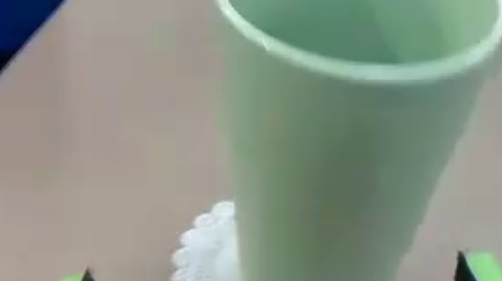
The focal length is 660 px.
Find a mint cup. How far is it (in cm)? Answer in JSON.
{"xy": [348, 122], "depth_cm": 17.0}
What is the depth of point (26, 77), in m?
0.387
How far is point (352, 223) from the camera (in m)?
0.206
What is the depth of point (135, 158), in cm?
34.5
